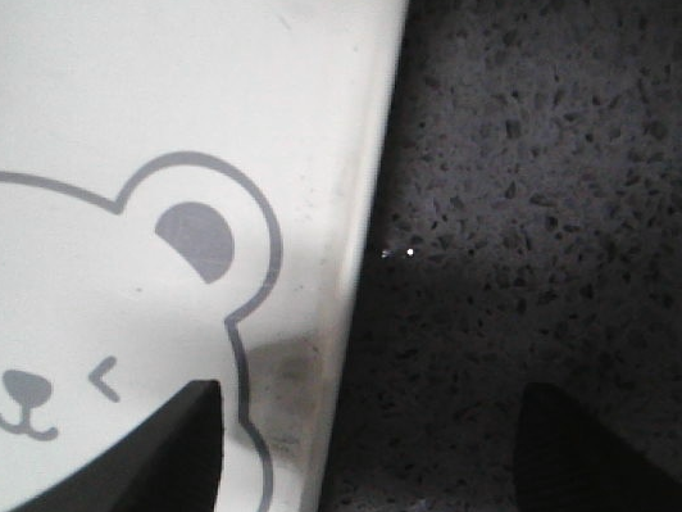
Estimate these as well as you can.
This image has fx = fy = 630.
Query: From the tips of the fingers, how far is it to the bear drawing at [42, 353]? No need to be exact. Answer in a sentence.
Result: I'd put it at 72 millimetres.
